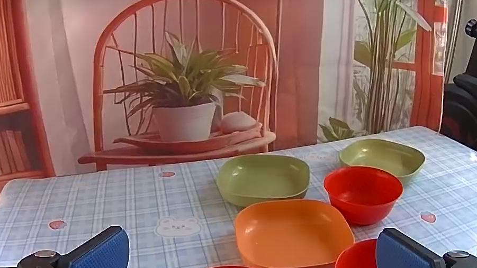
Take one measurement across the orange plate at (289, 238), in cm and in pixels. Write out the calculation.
Real span ≈ 14.8 cm
Edges: (236, 244), (351, 232)
Span in pixels = √((351 − 236)² + (244 − 232)²) = 116 px
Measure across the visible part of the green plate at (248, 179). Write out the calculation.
Real span ≈ 15.3 cm
Edges: (217, 185), (309, 171)
Span in pixels = √((309 − 217)² + (185 − 171)²) = 93 px
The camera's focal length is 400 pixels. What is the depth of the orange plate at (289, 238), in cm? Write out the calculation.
Distance from the camera = focal length × real span ÷ span in pixels = 400 × 14.8 ÷ 116 = 51.0 cm
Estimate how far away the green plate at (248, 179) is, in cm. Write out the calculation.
Distance from the camera = focal length × real span ÷ span in pixels = 400 × 15.3 ÷ 93 = 65.8 cm
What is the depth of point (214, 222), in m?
0.565
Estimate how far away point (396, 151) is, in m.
0.720
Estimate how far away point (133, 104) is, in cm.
83.6
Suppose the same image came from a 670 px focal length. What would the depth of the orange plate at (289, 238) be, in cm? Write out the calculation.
Distance from the camera = focal length × real span ÷ span in pixels = 670 × 14.8 ÷ 116 = 85.5 cm
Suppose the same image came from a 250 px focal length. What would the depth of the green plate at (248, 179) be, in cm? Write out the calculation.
Distance from the camera = focal length × real span ÷ span in pixels = 250 × 15.3 ÷ 93 = 41.1 cm
